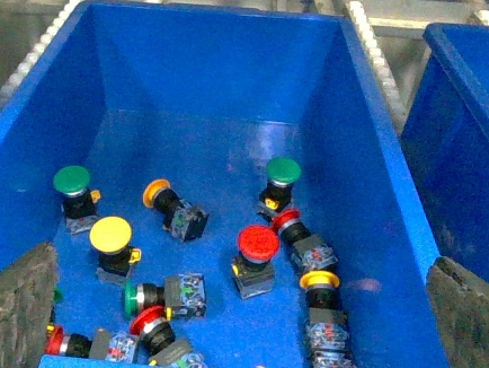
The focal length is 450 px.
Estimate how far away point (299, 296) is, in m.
0.466
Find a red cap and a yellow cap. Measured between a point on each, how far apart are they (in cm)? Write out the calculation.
Red cap: pixel (259, 244), depth ≈ 42.8 cm
Yellow cap: pixel (112, 233), depth ≈ 43.4 cm
Offset across the image ≈ 14.2 cm
Depth offset = 43.4 - 42.8 = 0.6 cm
Distance = sqrt(offset across the image^2 + depth offset^2) = sqrt(14.2^2 + 0.6^2) = 14.2 cm
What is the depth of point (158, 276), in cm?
47.8
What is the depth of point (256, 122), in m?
0.695
